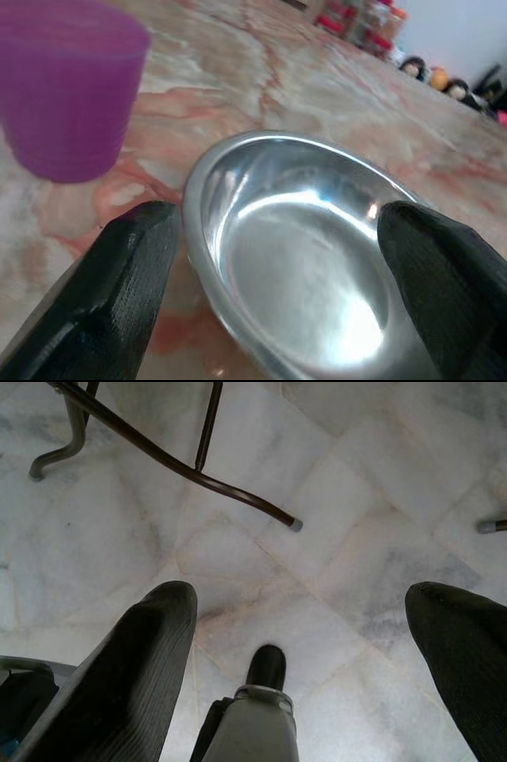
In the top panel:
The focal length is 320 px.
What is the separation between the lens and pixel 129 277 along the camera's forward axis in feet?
0.211

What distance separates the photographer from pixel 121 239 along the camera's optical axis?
0.228 ft

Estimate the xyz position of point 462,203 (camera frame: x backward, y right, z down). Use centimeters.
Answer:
(-34.7, 22.2, 1.7)

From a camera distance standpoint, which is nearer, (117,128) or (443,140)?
(117,128)

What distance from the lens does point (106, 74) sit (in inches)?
5.18

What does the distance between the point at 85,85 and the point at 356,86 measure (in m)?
0.489

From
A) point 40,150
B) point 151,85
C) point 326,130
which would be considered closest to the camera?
point 40,150

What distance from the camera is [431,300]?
7.5cm

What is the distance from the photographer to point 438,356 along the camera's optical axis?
0.240 ft

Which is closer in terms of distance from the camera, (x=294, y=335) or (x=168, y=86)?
(x=294, y=335)

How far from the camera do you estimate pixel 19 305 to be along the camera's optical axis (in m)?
0.126

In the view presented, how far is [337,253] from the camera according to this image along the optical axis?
0.206 m

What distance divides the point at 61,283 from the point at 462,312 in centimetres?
7.9

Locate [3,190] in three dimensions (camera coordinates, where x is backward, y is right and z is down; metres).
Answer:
(-0.158, -0.125, 0.001)

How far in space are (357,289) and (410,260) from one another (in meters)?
0.117

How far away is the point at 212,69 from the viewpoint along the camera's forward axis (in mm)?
360

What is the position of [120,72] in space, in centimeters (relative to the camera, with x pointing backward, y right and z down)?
(-13.8, -5.8, -5.0)

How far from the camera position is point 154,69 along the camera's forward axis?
307 mm

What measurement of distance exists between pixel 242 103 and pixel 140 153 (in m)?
0.143

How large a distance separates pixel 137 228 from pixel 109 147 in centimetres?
10.9

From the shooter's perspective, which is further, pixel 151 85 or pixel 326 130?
pixel 326 130

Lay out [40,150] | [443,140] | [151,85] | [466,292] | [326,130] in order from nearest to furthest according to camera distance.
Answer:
[466,292] < [40,150] < [151,85] < [326,130] < [443,140]

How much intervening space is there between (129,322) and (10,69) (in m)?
0.107
